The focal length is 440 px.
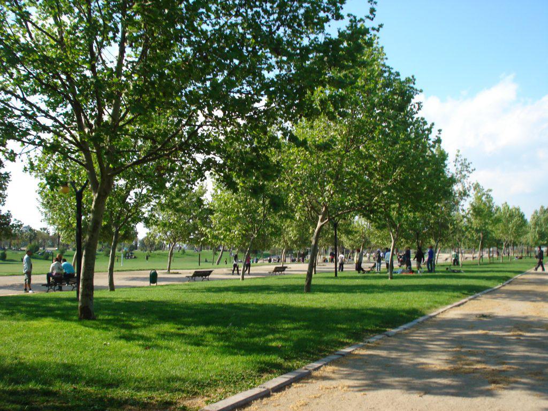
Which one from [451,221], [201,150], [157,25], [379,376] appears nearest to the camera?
[379,376]

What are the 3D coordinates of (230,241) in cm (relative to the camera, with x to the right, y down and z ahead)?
(-281, 235, 2869)

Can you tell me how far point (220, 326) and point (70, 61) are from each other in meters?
5.85

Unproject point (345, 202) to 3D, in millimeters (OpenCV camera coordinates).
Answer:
(2614, -127, 16109)

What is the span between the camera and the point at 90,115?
9.23 metres

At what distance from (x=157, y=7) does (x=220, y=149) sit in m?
3.03

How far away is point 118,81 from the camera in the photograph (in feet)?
25.8

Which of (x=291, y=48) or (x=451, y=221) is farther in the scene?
(x=451, y=221)

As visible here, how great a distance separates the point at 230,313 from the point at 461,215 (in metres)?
33.4

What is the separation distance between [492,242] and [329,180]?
59013mm

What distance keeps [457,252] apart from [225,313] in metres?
45.6

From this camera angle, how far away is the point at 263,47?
29.3 ft

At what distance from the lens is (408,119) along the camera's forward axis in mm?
19578

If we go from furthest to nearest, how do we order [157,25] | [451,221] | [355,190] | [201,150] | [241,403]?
1. [451,221]
2. [355,190]
3. [201,150]
4. [157,25]
5. [241,403]

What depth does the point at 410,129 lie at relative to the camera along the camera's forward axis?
19.8 metres

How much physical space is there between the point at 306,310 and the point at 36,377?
23.1 feet

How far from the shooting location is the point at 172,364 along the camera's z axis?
600cm

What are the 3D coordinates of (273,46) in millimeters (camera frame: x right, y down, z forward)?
(-5, -3073, 8500)

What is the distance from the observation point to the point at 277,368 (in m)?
6.08

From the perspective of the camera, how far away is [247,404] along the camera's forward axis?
15.8ft

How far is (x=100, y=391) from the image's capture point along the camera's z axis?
4914 millimetres

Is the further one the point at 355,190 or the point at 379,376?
the point at 355,190

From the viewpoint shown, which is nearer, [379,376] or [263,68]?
[379,376]
